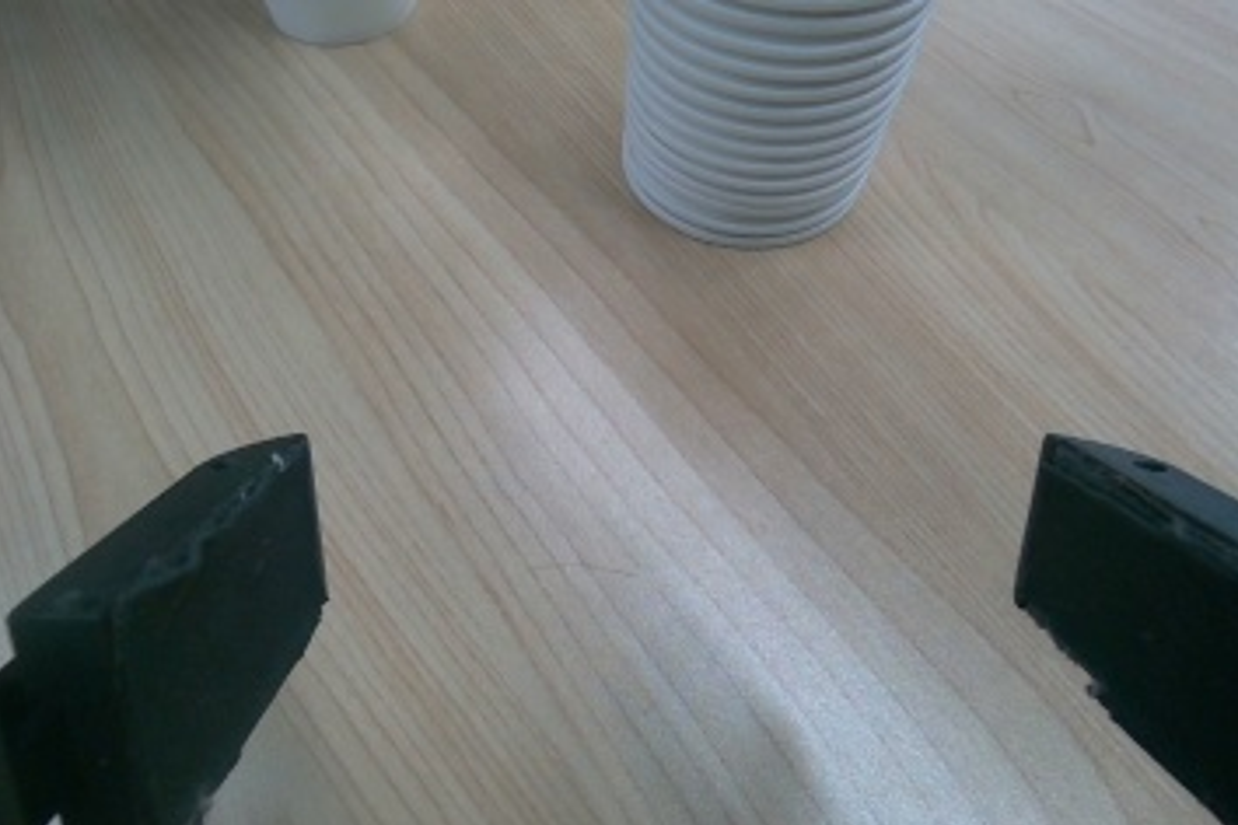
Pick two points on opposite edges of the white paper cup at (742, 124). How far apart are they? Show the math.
Physical size ≈ 6.6 cm
Endpoints: (627, 124), (886, 124)
Size in the image = 886 - 627 = 259 px
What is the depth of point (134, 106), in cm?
24.4
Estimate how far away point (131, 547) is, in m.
0.066
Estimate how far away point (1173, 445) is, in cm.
18.2
